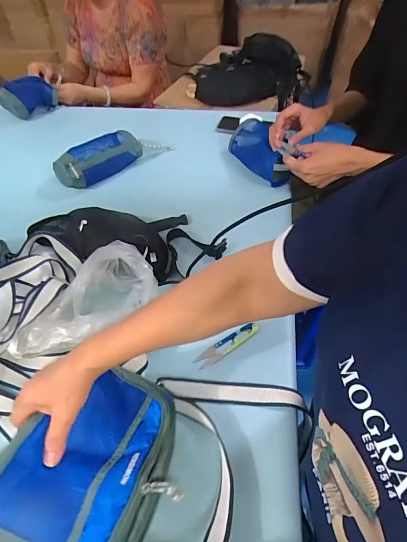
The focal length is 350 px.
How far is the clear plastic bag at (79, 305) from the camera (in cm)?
56.5
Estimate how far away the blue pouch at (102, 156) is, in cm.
88.1
